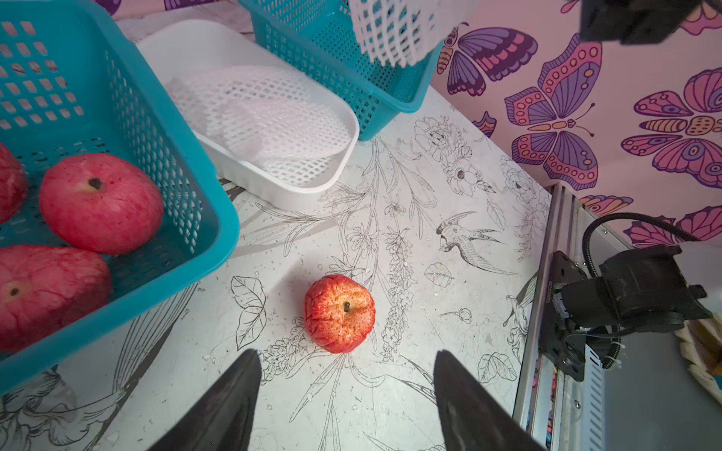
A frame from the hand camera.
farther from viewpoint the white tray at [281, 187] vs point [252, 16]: Point [252, 16].
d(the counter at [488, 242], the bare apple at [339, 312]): 12.4 inches.
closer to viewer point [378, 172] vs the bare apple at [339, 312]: The bare apple at [339, 312].
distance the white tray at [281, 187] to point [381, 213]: 6.4 inches.
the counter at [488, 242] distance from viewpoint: 17.1 inches.
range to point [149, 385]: 7.8 inches.
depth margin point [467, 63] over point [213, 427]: 19.8 inches.
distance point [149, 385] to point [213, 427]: 8.0 inches.
